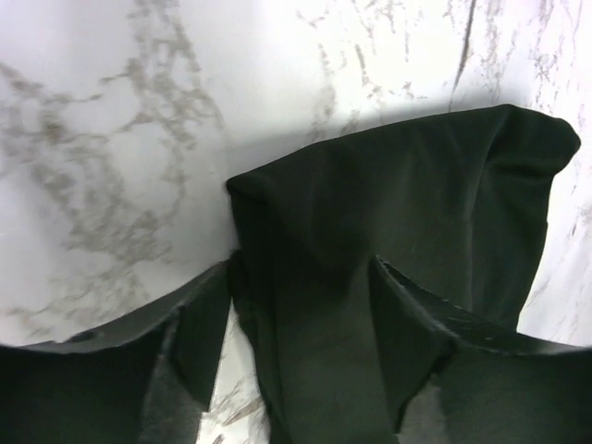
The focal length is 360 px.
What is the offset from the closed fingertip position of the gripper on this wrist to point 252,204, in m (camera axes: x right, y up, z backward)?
(-0.017, 0.026, 0.012)

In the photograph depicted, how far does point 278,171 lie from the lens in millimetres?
139

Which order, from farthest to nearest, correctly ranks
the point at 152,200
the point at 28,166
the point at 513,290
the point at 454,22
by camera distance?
the point at 513,290 → the point at 454,22 → the point at 152,200 → the point at 28,166

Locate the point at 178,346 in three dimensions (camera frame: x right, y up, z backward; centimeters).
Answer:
(-2.9, -2.9, -8.5)

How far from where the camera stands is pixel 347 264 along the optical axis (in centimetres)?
15.3

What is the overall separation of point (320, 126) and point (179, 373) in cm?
11.0

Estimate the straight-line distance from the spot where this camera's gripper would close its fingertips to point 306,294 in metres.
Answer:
0.012

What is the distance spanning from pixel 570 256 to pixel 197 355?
1.353ft

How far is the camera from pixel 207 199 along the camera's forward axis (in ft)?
0.452

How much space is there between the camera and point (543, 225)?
0.228m

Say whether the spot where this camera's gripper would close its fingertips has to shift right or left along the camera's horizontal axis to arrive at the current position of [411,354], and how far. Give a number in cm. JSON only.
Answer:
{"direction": "right", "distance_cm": 2.8}

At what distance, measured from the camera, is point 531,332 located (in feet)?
1.253

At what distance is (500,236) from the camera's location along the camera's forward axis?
0.219m

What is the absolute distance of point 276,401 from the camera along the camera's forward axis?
0.556ft

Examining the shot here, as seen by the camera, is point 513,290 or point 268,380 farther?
point 513,290

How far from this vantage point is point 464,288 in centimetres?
19.8

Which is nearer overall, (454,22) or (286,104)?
(286,104)

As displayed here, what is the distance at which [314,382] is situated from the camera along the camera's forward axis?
0.550ft

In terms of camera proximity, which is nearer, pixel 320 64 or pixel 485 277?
pixel 320 64

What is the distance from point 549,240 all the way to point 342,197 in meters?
0.281

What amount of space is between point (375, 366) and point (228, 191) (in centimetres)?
11.3

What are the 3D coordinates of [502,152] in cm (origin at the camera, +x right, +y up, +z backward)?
(11.1, 3.9, -19.8)

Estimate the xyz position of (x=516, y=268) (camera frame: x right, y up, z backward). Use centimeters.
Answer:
(14.0, -2.9, -23.3)

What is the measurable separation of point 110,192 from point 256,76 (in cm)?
6.6

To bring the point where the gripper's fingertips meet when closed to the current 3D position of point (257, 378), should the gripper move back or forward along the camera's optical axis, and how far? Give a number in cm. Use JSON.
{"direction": "forward", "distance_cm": 3.3}

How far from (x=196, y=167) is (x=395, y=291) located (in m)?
0.081

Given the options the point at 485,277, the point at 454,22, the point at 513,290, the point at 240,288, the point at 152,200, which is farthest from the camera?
the point at 513,290
